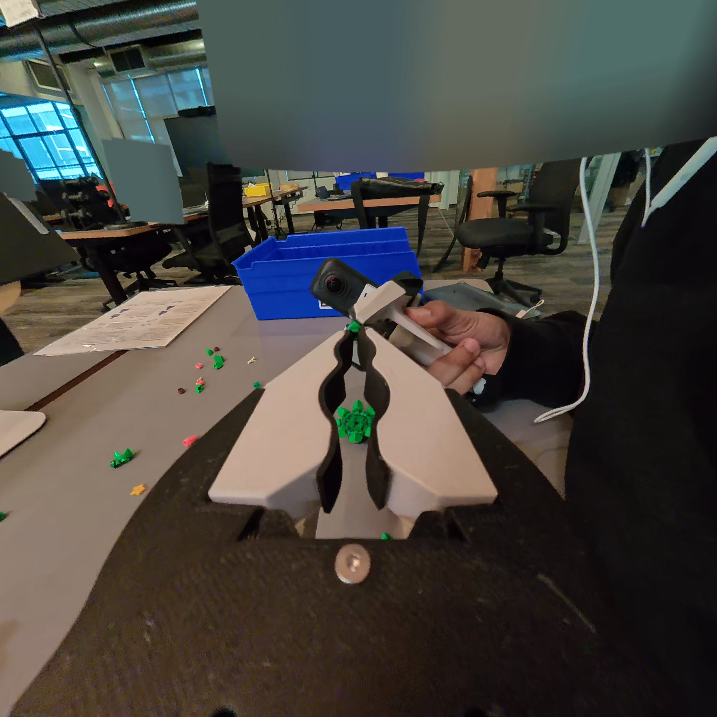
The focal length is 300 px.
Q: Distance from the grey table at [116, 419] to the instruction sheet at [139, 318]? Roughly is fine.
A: 32 cm.
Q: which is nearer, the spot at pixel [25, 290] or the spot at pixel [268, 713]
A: The spot at pixel [268, 713].
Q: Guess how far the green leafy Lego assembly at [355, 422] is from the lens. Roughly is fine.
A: 27 cm.
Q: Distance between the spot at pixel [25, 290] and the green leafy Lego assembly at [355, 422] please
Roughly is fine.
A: 509 cm.
